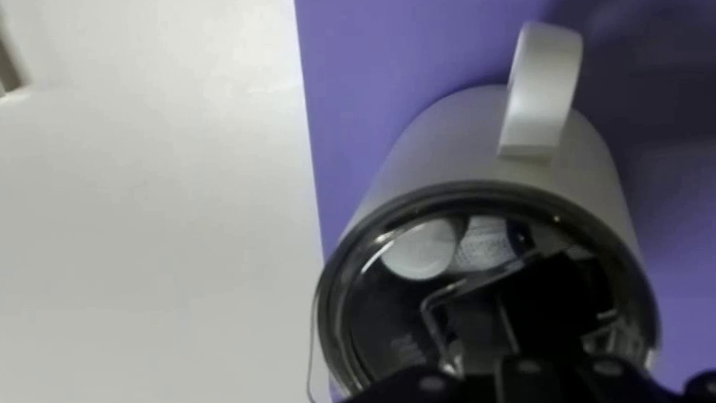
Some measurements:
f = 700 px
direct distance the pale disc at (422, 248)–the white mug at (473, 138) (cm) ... 3.2
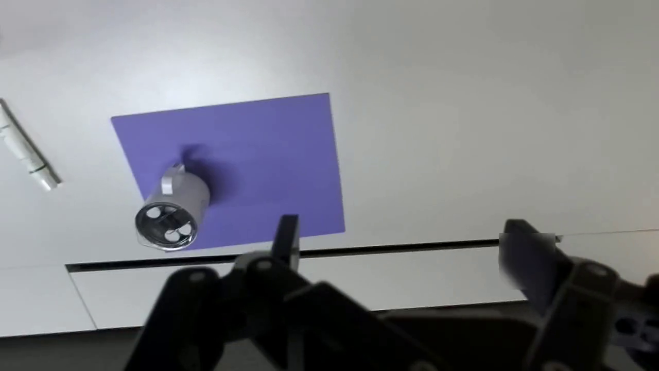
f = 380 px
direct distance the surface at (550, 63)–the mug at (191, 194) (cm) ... 56.0
